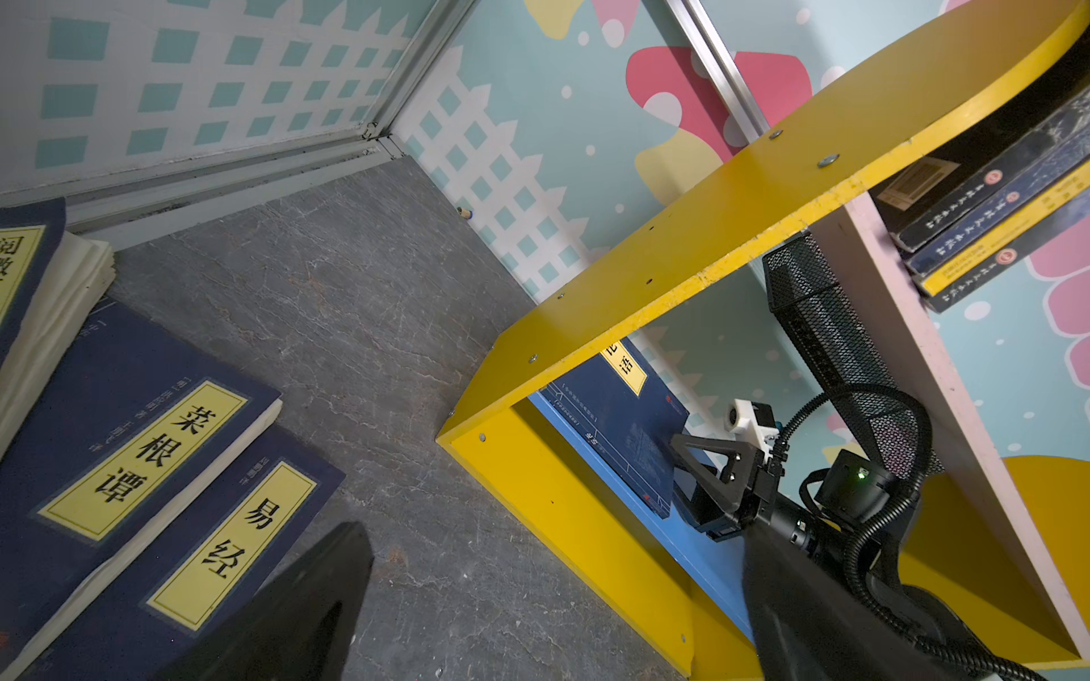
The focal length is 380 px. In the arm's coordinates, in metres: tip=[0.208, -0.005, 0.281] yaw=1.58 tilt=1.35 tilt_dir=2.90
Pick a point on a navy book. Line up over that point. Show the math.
Navy book: pixel (611, 395)
Where the gripper would land: (207, 661)
Gap right in the picture ≈ 0.215 m
Gap up in the picture ≈ 0.206 m
Picture right, in the arm's axes = (cos(yaw), sin(yaw)) = (cos(1.58), sin(1.58)) = (-0.009, 1.000)
Picture up, in the arm's axes = (-sin(yaw), cos(yaw)) = (-1.000, -0.009)
Move = gap right * picture right + gap up * picture up = 0.215 * (-0.009, 1.000) + 0.206 * (-1.000, -0.009) = (-0.208, 0.213) m
Goal = tip + move = (0.208, -0.005) + (-0.208, 0.213) = (0.000, 0.208) m
Distance to move = sqrt((-0.208)^2 + 0.213^2) = 0.298 m
Lined up before the move (within 0.02 m)? 0.298 >= 0.02, so no
